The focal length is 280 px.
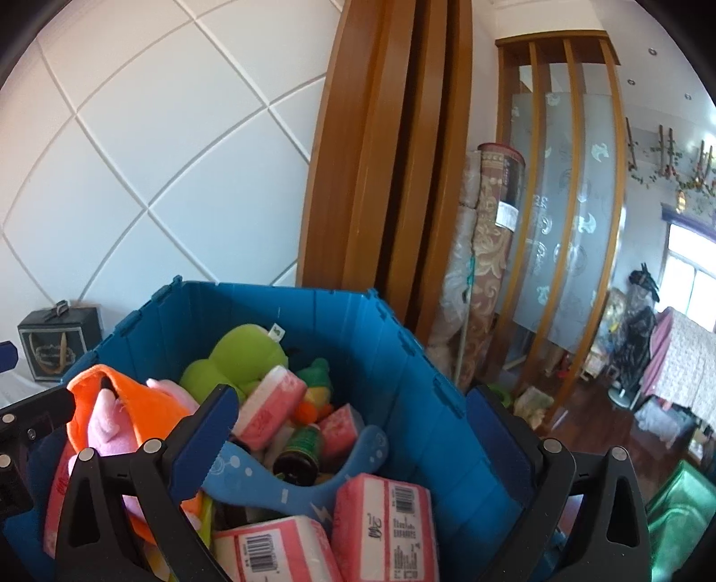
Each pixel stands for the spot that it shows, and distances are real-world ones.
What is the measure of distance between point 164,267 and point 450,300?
0.886 m

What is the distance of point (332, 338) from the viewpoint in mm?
555

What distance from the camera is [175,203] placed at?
557mm

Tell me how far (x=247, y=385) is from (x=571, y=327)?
1.146 meters

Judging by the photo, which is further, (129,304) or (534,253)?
(534,253)

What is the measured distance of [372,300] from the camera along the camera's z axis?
498 mm

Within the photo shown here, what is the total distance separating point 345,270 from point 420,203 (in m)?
0.289

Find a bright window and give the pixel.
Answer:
(698, 287)

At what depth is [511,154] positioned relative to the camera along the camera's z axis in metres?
0.795

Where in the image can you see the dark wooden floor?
[600,417]

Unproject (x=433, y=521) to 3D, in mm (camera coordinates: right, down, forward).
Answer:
(76, 206, 196)

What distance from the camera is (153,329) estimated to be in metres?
0.326

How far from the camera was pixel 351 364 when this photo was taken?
0.542m

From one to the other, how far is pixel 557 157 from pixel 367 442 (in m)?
1.270

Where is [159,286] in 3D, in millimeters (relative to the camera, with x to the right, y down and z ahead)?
(-519, -50, 605)

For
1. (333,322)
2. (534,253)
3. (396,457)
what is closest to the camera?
(396,457)

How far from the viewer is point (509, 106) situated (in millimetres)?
919

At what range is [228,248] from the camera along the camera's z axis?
673mm

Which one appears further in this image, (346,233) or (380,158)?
(346,233)
